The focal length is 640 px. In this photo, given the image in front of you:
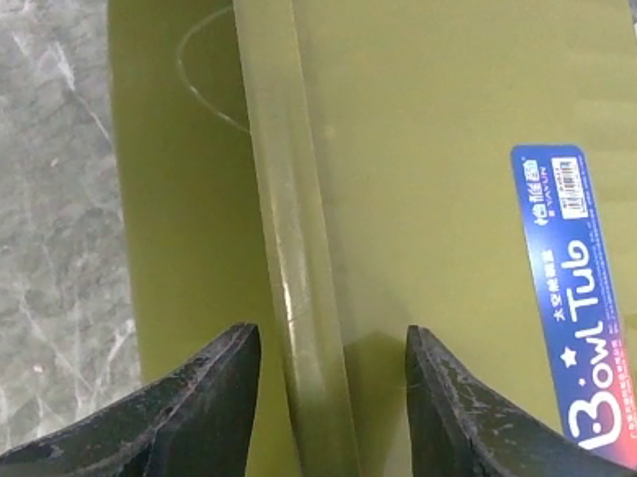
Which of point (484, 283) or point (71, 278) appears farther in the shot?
point (71, 278)

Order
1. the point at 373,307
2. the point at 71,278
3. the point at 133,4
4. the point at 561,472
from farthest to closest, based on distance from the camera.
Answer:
1. the point at 71,278
2. the point at 133,4
3. the point at 373,307
4. the point at 561,472

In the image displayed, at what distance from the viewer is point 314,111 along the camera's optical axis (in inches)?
6.03

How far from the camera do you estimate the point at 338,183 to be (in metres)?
0.152

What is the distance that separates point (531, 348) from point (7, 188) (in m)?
0.330

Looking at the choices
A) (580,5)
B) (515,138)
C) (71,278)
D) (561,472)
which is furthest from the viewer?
(71,278)

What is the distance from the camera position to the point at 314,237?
0.141 metres

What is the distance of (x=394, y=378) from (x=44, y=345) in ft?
0.939

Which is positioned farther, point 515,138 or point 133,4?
point 133,4

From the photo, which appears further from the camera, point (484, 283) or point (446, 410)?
point (484, 283)

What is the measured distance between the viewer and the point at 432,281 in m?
0.157

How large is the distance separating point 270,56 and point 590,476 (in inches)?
4.43

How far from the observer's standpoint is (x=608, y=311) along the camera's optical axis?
17.8 cm

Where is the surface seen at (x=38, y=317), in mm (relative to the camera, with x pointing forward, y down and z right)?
(375, 46, -161)

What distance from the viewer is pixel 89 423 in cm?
8.4

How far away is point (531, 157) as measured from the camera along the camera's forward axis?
0.584ft

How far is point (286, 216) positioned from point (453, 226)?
0.047 meters

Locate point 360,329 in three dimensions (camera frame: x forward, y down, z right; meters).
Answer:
(0.146, 0.021, 0.010)

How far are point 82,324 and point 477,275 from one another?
284 millimetres

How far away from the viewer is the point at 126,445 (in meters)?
0.077

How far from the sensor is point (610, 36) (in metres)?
0.203

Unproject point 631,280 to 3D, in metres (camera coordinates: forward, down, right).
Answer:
(0.185, 0.012, 0.093)

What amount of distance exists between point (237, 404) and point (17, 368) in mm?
311
